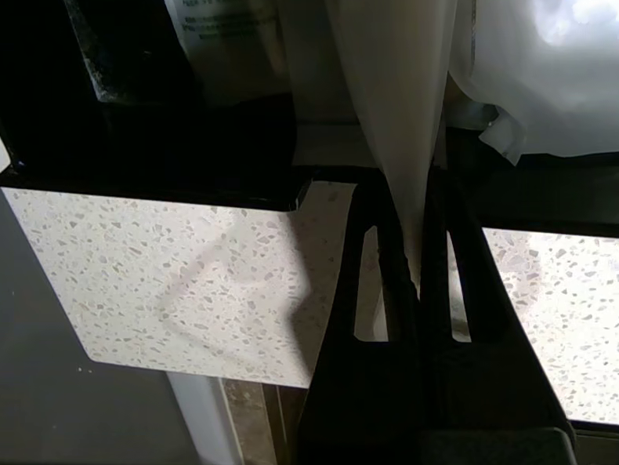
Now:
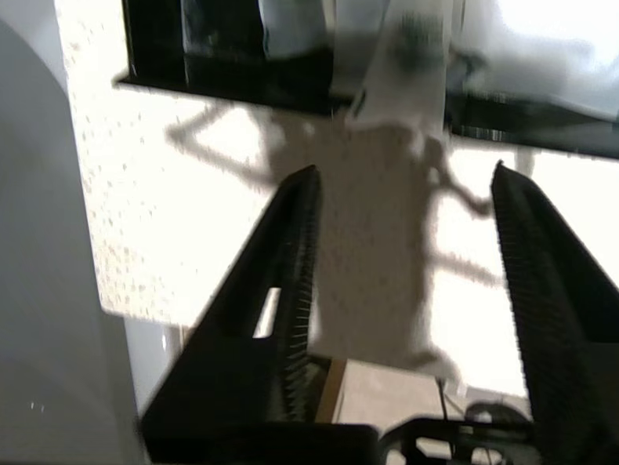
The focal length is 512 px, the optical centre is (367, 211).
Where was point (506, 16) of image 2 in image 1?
[544, 45]
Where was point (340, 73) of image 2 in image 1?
[306, 128]
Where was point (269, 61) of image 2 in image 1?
[212, 107]
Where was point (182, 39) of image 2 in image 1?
[92, 89]
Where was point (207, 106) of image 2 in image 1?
hidden
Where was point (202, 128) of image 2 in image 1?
hidden
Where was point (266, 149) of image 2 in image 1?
hidden
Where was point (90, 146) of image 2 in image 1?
[25, 206]
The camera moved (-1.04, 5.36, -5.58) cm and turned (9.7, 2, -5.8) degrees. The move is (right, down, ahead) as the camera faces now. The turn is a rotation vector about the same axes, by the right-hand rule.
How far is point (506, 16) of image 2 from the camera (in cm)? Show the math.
Match in image 1: (544, 45)
Lens distortion: small
Corrected for the turn = (544, 45) rotated by (-9.7, -2, 5.8) degrees = (529, 155)
Parallax in y = 155 - 16 = 139 px
Pixels from centre = 155 - 211 = -56 px
Depth = (focal length * move down - pixels from centre * move ahead) / parallax = (512 * 5.36 - (-56) * (-5.58)) / 139 = (2744.32 - 312.48) / 139 = 2431.84 / 139 = 17.5 cm
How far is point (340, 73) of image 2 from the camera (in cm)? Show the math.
Match in image 1: (306, 128)
Lens distortion: small
Corrected for the turn = (306, 128) rotated by (-9.7, -2, 5.8) degrees = (293, 209)
Parallax in y = 209 - 73 = 136 px
Pixels from centre = 209 - 211 = -2 px
Depth = (focal length * move down - pixels from centre * move ahead) / parallax = (512 * 5.36 - (-2) * (-5.58)) / 136 = (2744.32 - 11.16) / 136 = 2733.16 / 136 = 20.1 cm
